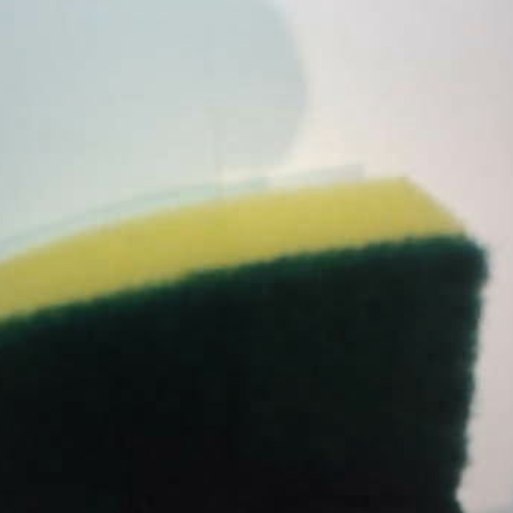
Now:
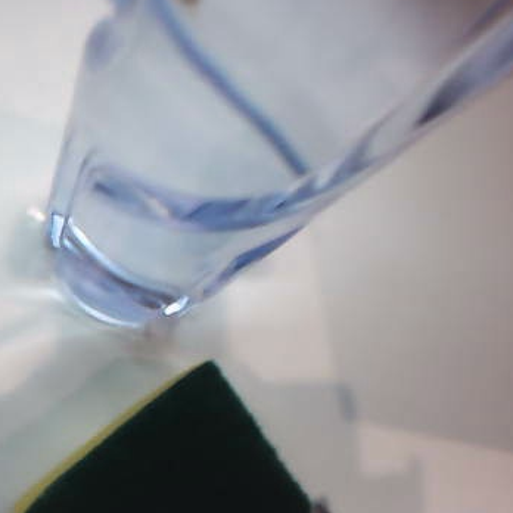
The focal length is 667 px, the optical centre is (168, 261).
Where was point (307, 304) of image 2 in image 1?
out of view
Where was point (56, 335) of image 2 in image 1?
out of view
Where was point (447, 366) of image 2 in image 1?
out of view
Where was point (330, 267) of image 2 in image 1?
out of view
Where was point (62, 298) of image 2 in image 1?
out of view
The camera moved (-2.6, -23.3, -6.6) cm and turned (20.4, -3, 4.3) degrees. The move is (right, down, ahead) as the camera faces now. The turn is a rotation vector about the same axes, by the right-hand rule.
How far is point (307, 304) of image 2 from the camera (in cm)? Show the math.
Same point in image 1: out of view, so can't triangulate
Depth: about 23.4 cm
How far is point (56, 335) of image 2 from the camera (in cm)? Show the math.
Same point in image 1: out of view, so can't triangulate
Depth: about 21.0 cm
